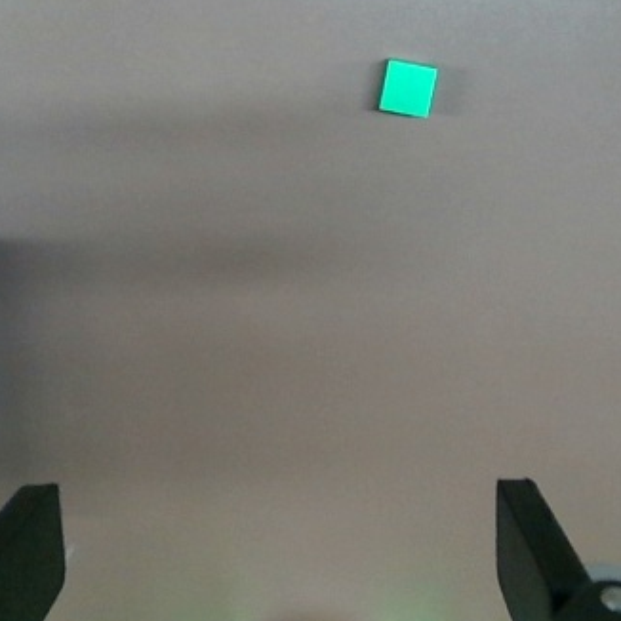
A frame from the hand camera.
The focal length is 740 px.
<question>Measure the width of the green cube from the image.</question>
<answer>0.036 meters.</answer>
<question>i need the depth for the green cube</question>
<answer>0.520 meters.</answer>
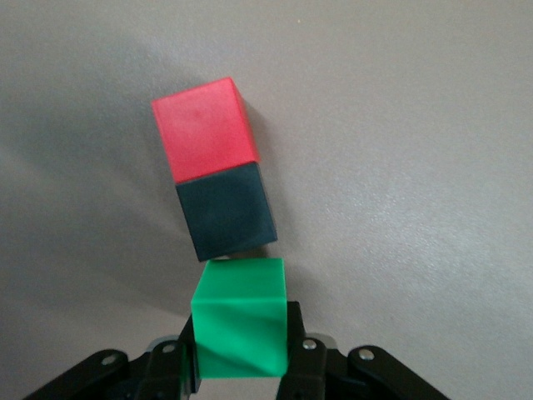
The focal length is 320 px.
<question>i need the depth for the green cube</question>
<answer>0.120 meters.</answer>
